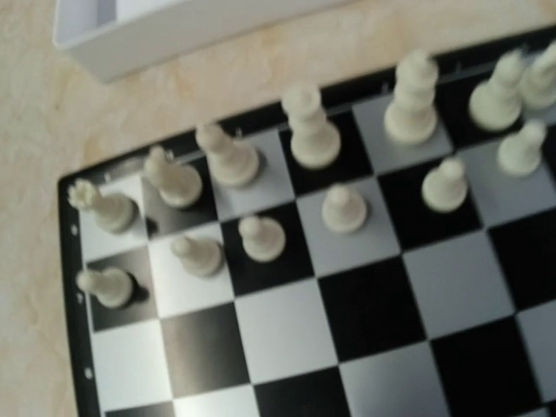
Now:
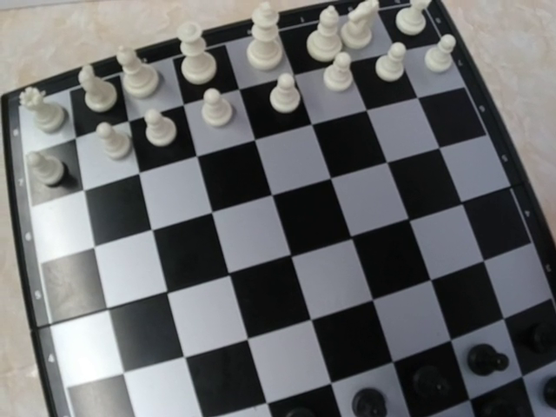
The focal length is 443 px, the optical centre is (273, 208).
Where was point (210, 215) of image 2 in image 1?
[336, 367]
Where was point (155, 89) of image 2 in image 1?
[254, 175]
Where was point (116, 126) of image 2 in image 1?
[202, 229]
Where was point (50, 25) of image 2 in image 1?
[122, 83]
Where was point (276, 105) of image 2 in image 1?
[432, 202]
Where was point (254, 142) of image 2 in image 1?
[399, 256]
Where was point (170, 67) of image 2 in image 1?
[275, 143]
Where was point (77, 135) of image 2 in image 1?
[150, 238]
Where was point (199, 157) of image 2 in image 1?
[319, 279]
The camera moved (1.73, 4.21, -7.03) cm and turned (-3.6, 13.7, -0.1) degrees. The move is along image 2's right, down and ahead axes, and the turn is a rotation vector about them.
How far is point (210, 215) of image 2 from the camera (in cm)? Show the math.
Same point in image 1: (336, 367)
Lens distortion: small
Corrected for the turn = (336, 367) rotated by (3.6, -13.7, 0.1) degrees = (229, 335)
Disparity in y = 335 - 215 = 120 px
Pixels from centre = 335 - 208 = 127 px
Depth = (focal length * move down - pixels from centre * move ahead) / disparity = (443 * 4.21 - 127 * (-7.03)) / 120 = (1865.03 - (-892.81)) / 120 = 2757.84 / 120 = 23.0 cm
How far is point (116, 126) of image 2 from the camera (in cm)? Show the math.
Same point in image 1: (202, 229)
Lens distortion: too large to triangulate
Depth by eye: about 23.4 cm
